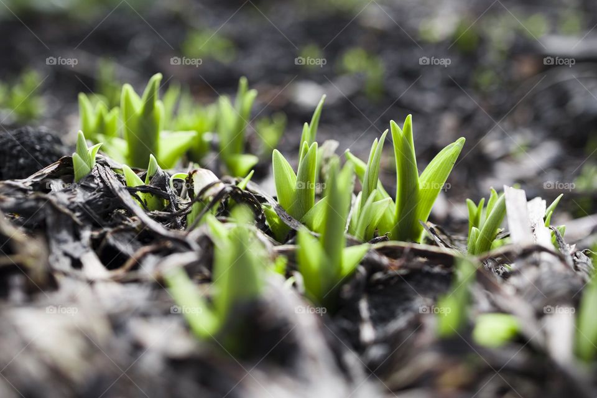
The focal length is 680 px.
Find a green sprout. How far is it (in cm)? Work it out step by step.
Position in the image: (330, 243)
Endpoints: (319, 304), (337, 160)
Apparent size = √((337 − 319)² + (304 − 160)²) = 145 px
True size ≈ 6.3 cm
Distance from the camera = focal length × true size / apparent size = 680 × 6.3 / 145 = 29.5 cm
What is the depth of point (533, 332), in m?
0.264
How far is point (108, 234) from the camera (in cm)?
32.7
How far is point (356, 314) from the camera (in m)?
0.304
